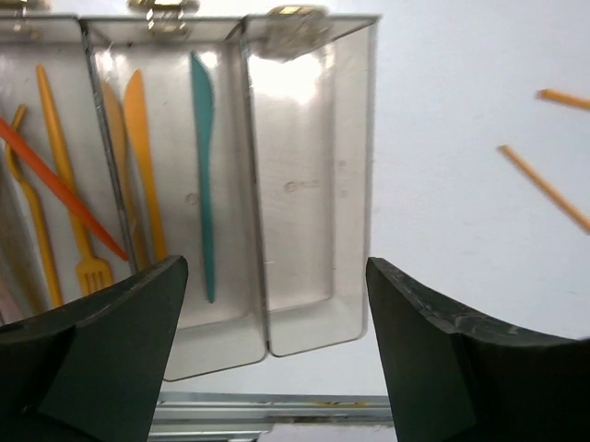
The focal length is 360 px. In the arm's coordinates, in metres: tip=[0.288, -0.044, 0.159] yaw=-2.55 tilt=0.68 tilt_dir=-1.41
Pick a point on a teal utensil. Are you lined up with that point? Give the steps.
Teal utensil: pixel (204, 98)
Going straight down, the gripper lands at: (223, 197)
Offset right in the image ≈ -0.011 m
Offset up in the image ≈ 0.073 m
Image right, in the arm's axes = (cos(yaw), sin(yaw)) = (cos(-2.55), sin(-2.55)) = (-0.830, -0.558)
Image up, in the arm's axes = (-sin(yaw), cos(yaw)) = (0.558, -0.830)
Move = offset right * image right + offset up * image up = -0.011 * (-0.830, -0.558) + 0.073 * (0.558, -0.830) = (0.050, -0.054) m
Target = tip + move = (0.288, -0.044) + (0.050, -0.054) = (0.338, -0.098) m
Length of the move = sqrt(0.050^2 + (-0.054)^2) = 0.074 m
Lined up (within 0.02 m)? 0.074 >= 0.02, so no
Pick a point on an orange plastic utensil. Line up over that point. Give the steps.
Orange plastic utensil: pixel (21, 149)
Going straight down, the gripper lands at: (223, 197)
Offset right in the image ≈ -0.115 m
Offset up in the image ≈ 0.042 m
Image right, in the arm's axes = (cos(yaw), sin(yaw)) = (cos(-2.55), sin(-2.55)) = (-0.830, -0.558)
Image up, in the arm's axes = (-sin(yaw), cos(yaw)) = (0.558, -0.830)
Move = offset right * image right + offset up * image up = -0.115 * (-0.830, -0.558) + 0.042 * (0.558, -0.830) = (0.119, 0.029) m
Target = tip + move = (0.288, -0.044) + (0.119, 0.029) = (0.407, -0.015) m
Length of the move = sqrt(0.119^2 + 0.029^2) = 0.122 m
Lined up to begin with (within 0.02 m)? 0.122 >= 0.02, so no
